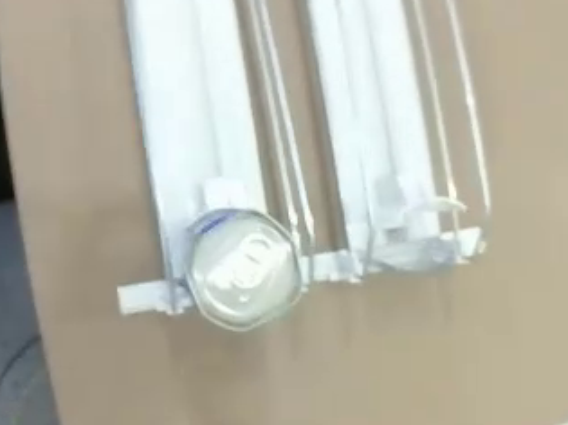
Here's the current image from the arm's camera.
width across the can - 5 centimetres.
the can distance from viewpoint - 28 centimetres.
